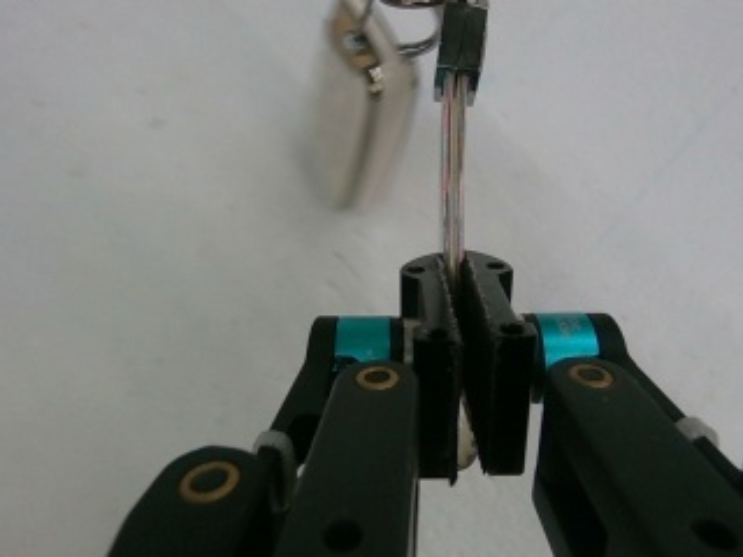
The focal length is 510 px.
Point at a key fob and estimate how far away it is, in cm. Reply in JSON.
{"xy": [342, 170], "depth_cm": 18.4}
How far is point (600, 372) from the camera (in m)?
0.068
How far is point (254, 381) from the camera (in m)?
0.170
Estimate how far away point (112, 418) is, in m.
0.166
